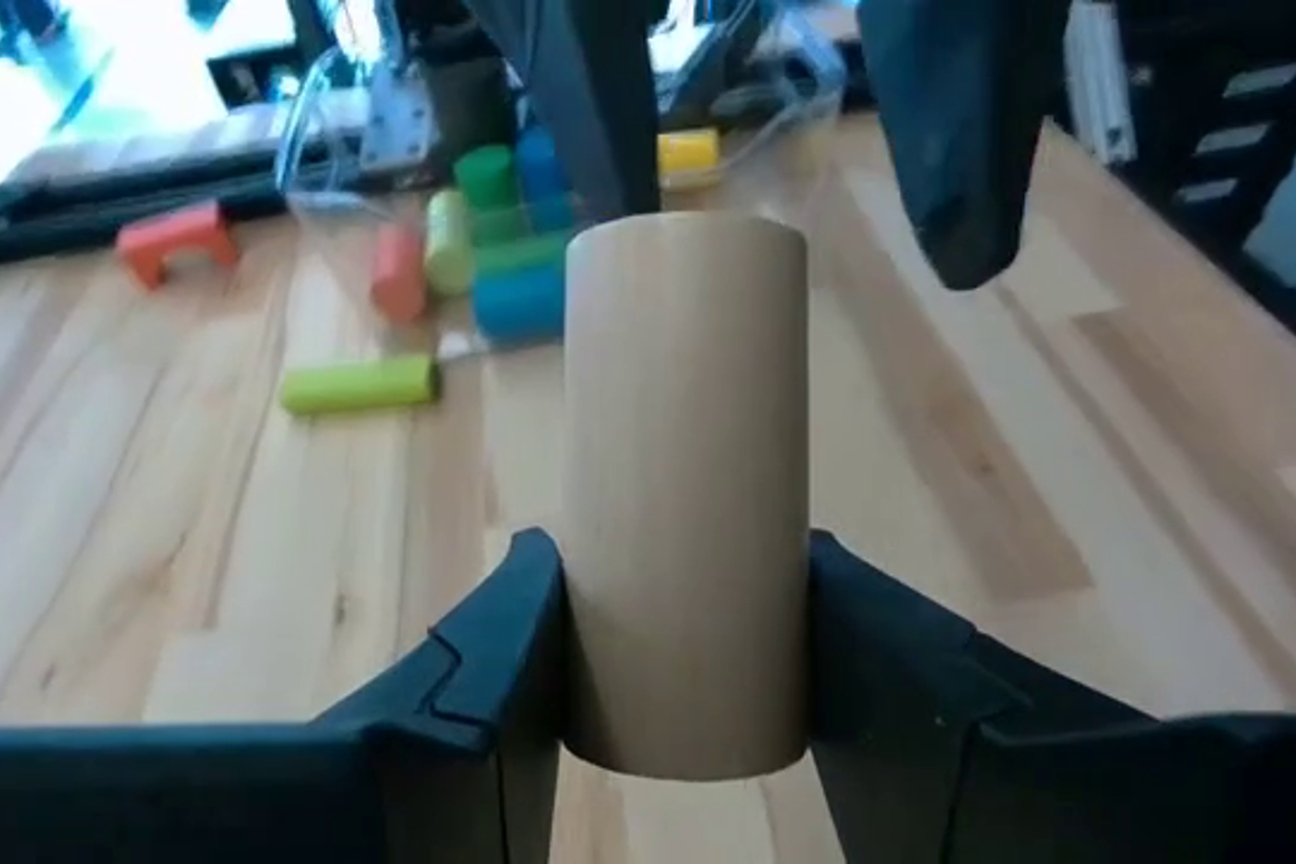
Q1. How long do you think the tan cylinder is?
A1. around 62 mm

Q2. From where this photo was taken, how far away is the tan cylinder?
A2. around 86 mm

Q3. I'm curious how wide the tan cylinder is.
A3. around 28 mm

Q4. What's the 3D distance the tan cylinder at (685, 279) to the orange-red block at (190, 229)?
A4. around 488 mm

